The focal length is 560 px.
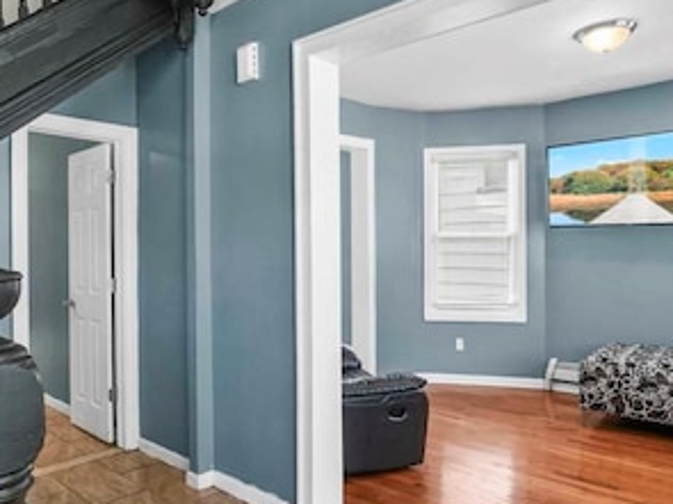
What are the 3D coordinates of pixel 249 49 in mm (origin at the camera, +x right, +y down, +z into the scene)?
(-450, -996, 2729)

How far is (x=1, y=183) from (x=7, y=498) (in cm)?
270

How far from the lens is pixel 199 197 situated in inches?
117

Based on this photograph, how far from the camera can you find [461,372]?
5643 millimetres

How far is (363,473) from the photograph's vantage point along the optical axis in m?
3.28

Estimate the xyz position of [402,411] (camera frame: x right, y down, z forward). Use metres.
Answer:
(0.34, 0.92, 3.32)

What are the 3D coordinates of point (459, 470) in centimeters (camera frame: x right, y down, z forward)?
(68, 128, 342)

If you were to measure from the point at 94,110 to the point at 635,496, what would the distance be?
12.2ft

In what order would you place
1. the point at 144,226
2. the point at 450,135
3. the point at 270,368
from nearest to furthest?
the point at 270,368
the point at 144,226
the point at 450,135

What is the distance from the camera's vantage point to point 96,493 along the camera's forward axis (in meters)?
2.78

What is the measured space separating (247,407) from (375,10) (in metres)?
1.93

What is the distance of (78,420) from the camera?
383 centimetres

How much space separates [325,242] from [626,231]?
3.56 meters

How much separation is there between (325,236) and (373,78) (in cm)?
236

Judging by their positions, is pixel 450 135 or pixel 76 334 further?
pixel 450 135

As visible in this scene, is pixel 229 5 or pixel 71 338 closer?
pixel 229 5

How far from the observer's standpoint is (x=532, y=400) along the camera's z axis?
5.07 m

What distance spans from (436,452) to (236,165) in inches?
88.6

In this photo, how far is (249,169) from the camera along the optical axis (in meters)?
2.80

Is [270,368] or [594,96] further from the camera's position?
[594,96]

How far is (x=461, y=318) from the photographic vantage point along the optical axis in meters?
5.64

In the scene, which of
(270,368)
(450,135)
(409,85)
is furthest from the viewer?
(450,135)

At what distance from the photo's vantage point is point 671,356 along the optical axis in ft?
14.4
